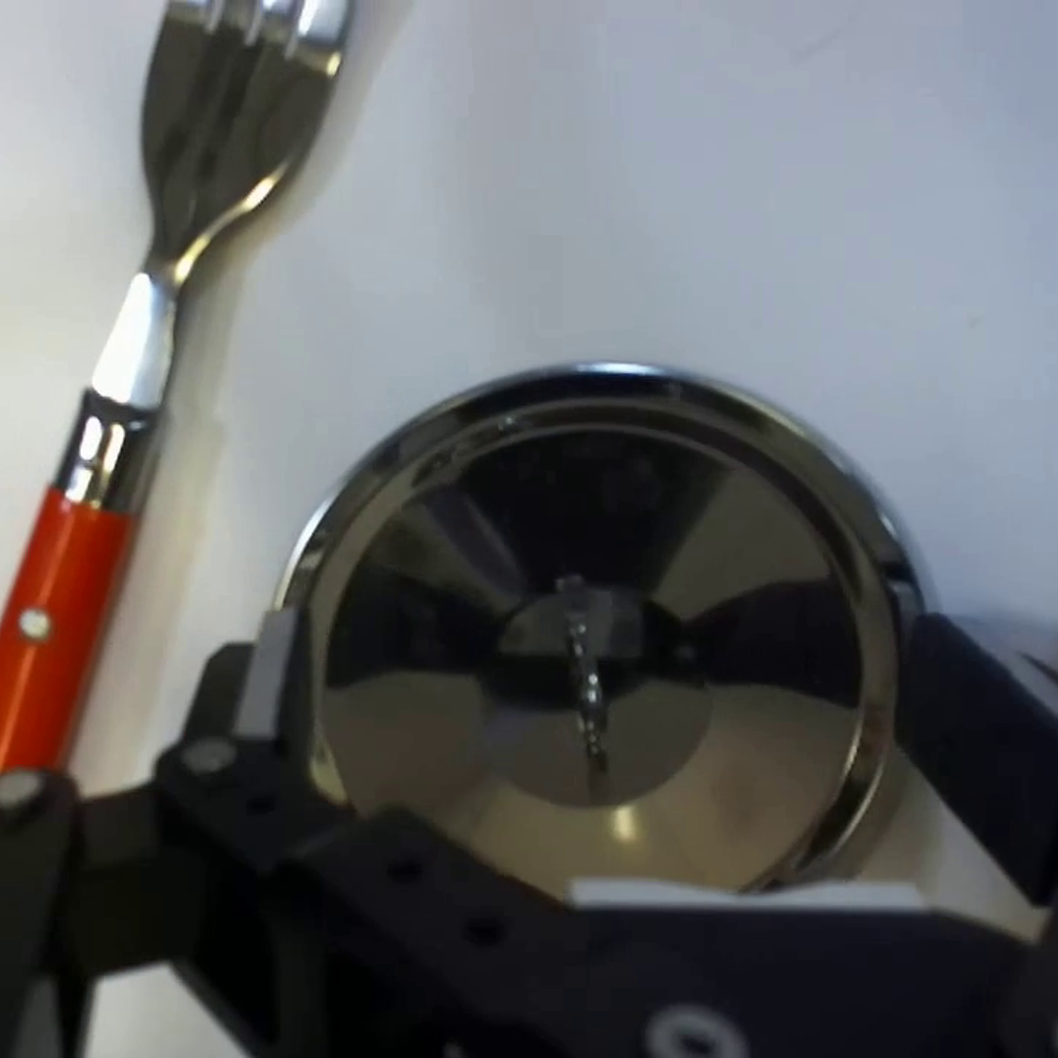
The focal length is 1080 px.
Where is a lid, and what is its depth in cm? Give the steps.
Pixel: (604, 589)
Edge pixels: (297, 551), (893, 705)
Size in the image = sqrt((893 - 297)**2 + (705 - 551)**2) = 616 px
True size ~ 9.3 cm
Depth = focal length * true size / size in the image = 1080 * 9.3 / 616 = 16.3 cm
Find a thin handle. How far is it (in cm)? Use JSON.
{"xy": [16, 729], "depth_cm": 16.2}
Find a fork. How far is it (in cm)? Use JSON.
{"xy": [244, 60], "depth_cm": 14.9}
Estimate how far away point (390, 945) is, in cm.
8.4
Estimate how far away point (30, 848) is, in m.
0.098
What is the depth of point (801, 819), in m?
0.166
